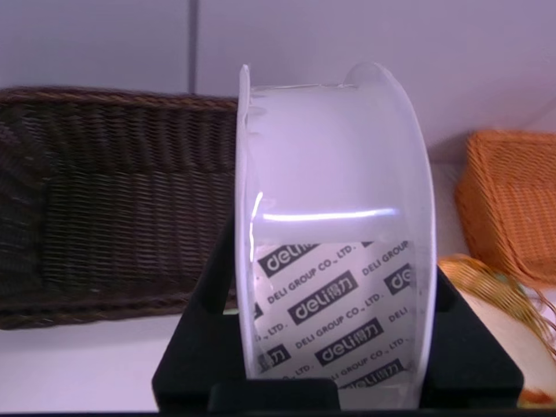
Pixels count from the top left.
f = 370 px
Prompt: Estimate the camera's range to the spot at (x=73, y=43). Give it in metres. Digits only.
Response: 0.294

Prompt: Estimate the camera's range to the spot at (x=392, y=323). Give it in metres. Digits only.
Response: 0.070

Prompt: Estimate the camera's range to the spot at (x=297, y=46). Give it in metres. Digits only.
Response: 0.321

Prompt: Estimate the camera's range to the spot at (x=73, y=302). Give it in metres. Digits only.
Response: 0.272

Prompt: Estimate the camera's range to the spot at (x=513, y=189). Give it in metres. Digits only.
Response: 0.534

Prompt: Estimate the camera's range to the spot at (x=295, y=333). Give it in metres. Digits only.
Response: 0.069

